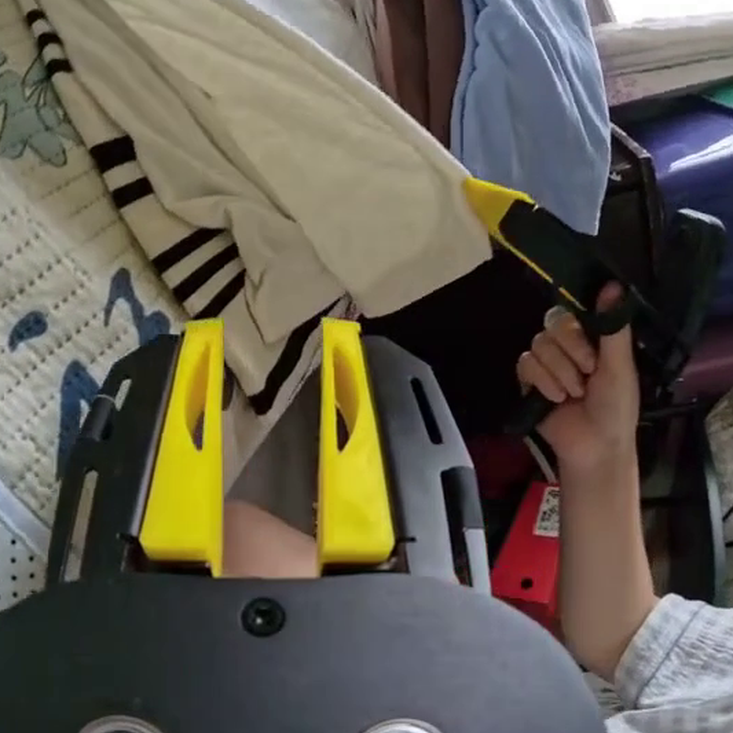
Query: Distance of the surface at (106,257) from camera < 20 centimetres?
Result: yes
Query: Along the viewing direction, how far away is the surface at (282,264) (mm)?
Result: 230
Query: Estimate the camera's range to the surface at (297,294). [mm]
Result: 242
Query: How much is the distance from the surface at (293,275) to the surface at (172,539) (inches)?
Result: 7.9
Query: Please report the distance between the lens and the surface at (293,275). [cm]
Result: 23.8
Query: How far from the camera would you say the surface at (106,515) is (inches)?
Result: 2.3
